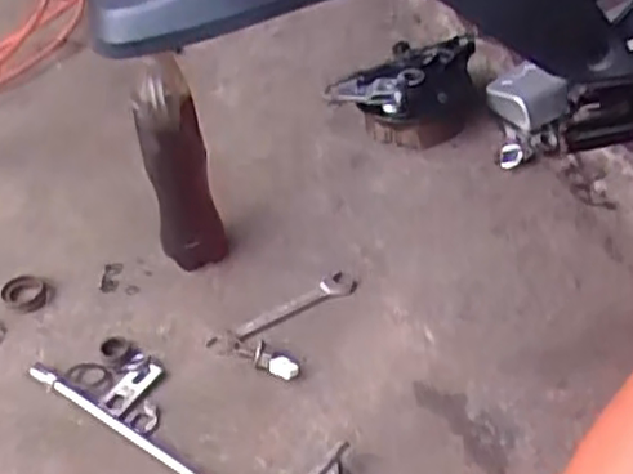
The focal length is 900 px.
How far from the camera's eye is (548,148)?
0.849 m

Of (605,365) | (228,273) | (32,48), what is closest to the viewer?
(605,365)

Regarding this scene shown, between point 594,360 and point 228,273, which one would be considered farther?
point 228,273

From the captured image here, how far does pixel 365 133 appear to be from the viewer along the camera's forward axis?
89.2 cm

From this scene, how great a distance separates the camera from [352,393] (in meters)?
0.725

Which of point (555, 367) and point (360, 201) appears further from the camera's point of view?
point (360, 201)

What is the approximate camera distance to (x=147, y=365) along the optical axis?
752 millimetres

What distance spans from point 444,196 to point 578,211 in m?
0.123

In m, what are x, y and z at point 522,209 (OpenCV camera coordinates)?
(0.183, -0.025, 0.796)

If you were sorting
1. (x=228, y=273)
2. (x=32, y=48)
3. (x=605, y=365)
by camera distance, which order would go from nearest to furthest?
1. (x=605, y=365)
2. (x=228, y=273)
3. (x=32, y=48)

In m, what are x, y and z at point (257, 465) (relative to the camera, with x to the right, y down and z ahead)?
(-0.045, 0.175, 0.683)

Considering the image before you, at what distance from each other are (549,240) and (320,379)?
22.9 cm

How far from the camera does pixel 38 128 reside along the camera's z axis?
1.045 meters

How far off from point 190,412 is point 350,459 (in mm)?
138

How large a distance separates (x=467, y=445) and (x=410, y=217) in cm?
24.5

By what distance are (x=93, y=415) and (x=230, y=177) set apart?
0.905 feet

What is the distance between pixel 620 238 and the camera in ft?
2.546

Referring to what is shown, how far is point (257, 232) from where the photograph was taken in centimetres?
86.7

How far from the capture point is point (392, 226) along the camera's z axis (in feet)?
2.740

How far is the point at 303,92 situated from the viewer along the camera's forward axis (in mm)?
984

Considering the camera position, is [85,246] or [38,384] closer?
[38,384]

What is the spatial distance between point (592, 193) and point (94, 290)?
46.9 centimetres

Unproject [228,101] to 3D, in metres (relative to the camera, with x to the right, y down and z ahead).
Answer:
(-0.099, -0.154, 1.011)
